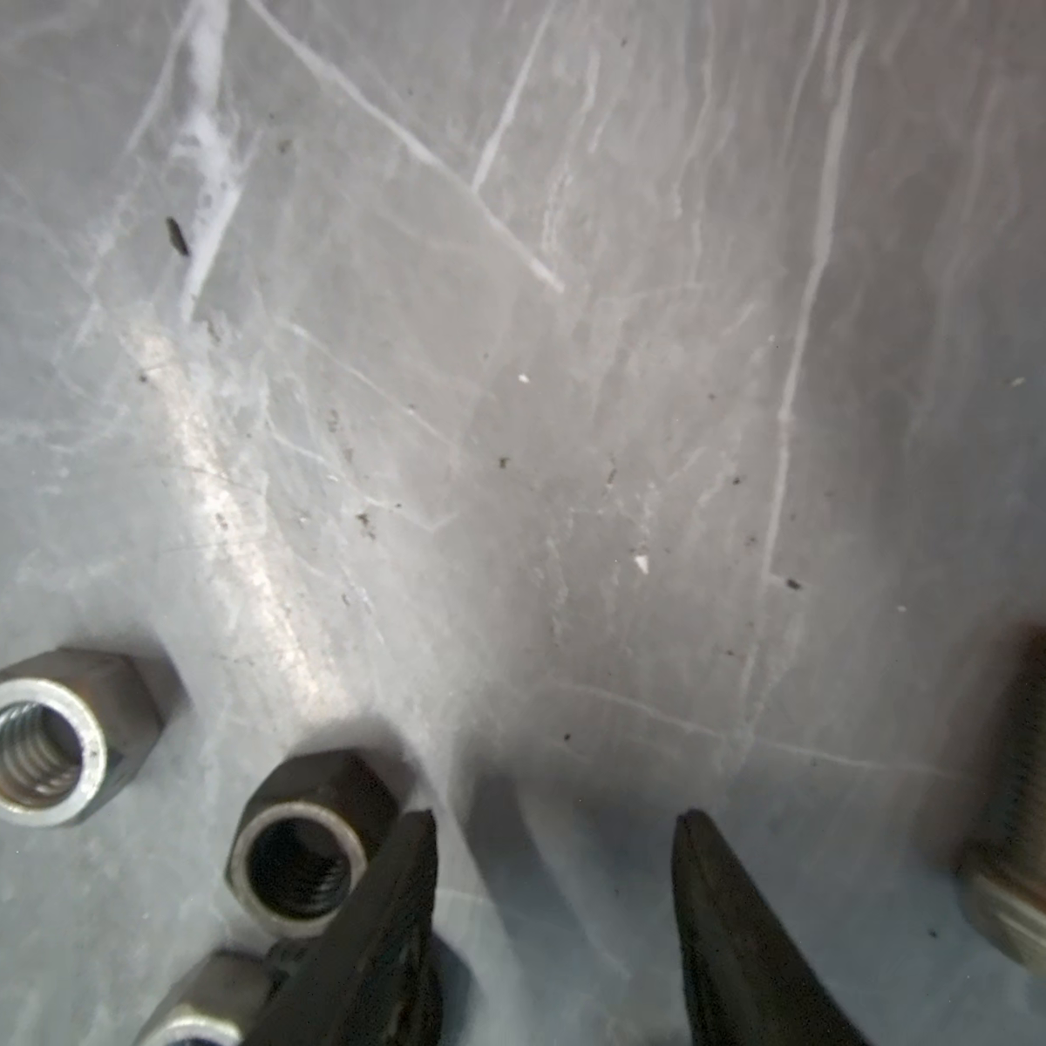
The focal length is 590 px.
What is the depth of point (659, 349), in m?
0.100
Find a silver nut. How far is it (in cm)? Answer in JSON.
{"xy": [35, 778], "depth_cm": 9.9}
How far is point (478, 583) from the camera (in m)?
0.103
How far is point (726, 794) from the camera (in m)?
0.107
